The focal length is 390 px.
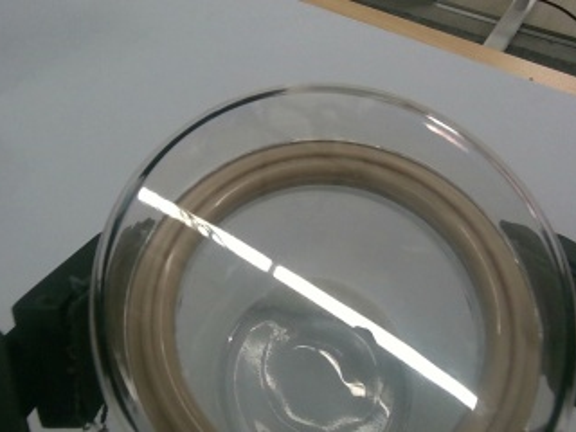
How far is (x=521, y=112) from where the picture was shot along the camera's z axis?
0.229 meters

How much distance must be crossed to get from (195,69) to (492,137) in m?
0.187

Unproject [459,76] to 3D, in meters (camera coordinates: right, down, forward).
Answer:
(0.109, -0.089, 0.247)

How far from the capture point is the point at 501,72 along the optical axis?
248mm

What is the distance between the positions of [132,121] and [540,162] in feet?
0.758

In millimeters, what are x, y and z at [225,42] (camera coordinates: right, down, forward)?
(-43, -120, 270)

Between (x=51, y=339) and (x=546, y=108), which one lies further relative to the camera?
(x=546, y=108)

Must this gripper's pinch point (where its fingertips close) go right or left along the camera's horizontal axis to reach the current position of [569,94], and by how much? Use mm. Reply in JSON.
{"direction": "right", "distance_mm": 164}

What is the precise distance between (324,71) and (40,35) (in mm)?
205

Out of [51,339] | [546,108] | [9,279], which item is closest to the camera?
[51,339]

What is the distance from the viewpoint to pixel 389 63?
0.839 feet

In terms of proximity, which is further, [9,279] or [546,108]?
[546,108]

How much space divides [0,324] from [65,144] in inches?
4.05

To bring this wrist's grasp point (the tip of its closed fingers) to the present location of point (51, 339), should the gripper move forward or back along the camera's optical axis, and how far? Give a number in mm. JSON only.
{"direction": "back", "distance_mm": 52}

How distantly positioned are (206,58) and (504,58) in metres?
0.210

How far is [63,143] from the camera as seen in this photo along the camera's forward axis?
22.3 centimetres

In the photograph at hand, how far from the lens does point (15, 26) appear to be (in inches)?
11.15

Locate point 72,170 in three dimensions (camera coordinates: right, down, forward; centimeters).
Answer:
(-11.7, -2.5, 21.3)

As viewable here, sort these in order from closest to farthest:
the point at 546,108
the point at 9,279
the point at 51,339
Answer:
1. the point at 51,339
2. the point at 9,279
3. the point at 546,108

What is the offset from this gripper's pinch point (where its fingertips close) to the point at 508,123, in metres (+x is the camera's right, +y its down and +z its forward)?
(0.119, -0.060, 0.113)

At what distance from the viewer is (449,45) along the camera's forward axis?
11.20 inches

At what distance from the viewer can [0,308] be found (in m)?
0.172

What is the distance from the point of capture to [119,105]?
238 millimetres

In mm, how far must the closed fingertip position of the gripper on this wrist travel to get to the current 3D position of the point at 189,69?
191

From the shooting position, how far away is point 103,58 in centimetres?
26.3

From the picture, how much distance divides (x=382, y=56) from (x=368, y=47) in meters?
0.013
